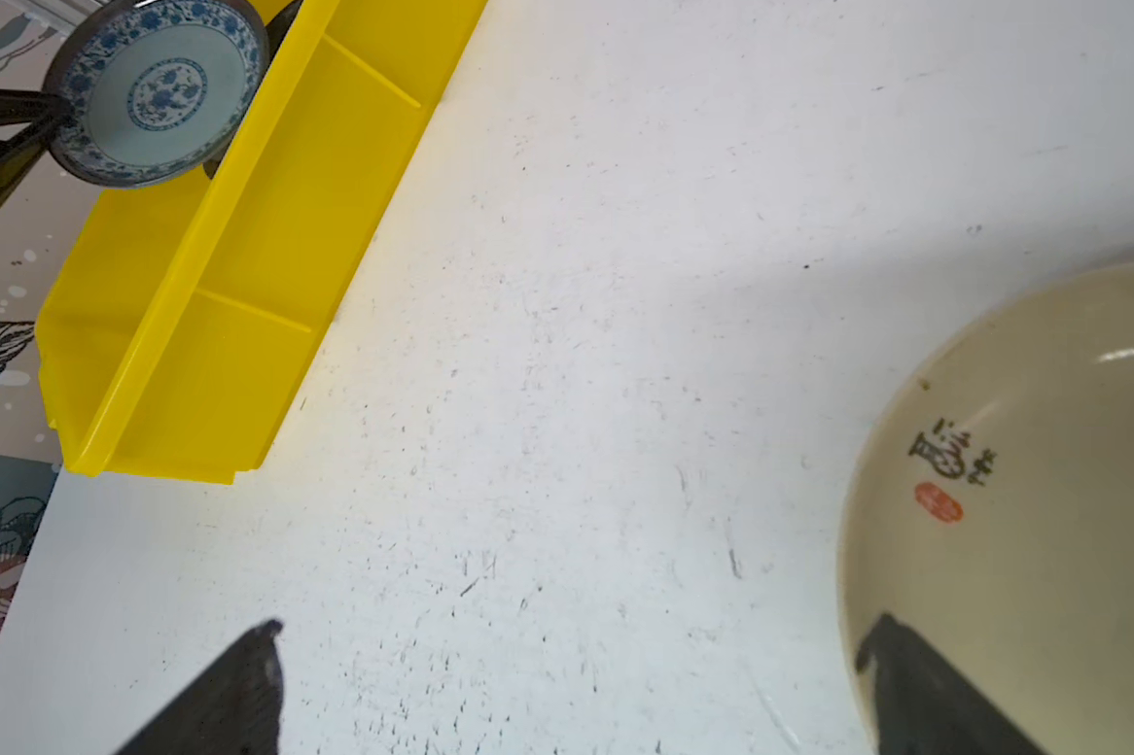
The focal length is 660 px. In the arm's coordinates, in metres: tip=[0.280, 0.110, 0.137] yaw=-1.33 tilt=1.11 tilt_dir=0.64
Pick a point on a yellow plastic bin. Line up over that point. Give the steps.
Yellow plastic bin: pixel (202, 284)
Where the gripper would land: (860, 674)
Gap right in the picture ≈ -0.284 m
Gap up in the picture ≈ 0.171 m
Picture right, in the arm's axes = (cos(yaw), sin(yaw)) = (cos(-1.33), sin(-1.33)) = (0.238, -0.971)
Picture up, in the arm's axes = (-sin(yaw), cos(yaw)) = (0.971, 0.238)
Move = gap right * picture right + gap up * picture up = -0.284 * (0.238, -0.971) + 0.171 * (0.971, 0.238) = (0.098, 0.316) m
New position = tip + move = (0.280, 0.110) + (0.098, 0.316) = (0.378, 0.426) m
Distance to move = sqrt(0.098^2 + 0.316^2) = 0.331 m
Lined up before moving (within 0.02 m)? 0.331 >= 0.02, so no
